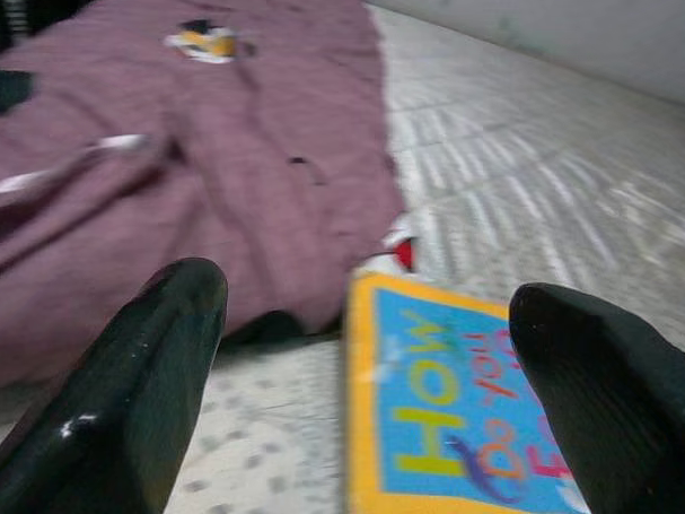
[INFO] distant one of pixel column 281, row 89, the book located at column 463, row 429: pixel column 281, row 89
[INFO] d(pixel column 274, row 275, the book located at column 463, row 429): 5.4 in
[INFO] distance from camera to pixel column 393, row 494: 8.6 in
